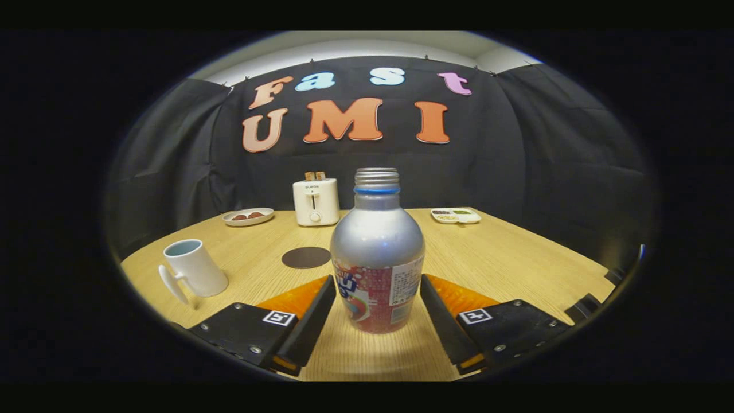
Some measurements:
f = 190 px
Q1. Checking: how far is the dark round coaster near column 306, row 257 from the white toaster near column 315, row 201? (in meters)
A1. 0.242 m.

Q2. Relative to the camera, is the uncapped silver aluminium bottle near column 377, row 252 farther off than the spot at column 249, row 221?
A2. No.

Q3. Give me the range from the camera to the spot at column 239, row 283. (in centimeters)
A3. 21.8 cm.

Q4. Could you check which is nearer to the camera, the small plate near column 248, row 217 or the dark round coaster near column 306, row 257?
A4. The dark round coaster.

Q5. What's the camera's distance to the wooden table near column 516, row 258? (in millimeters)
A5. 281 mm.

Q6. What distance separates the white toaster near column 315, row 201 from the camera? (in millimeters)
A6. 538 mm.

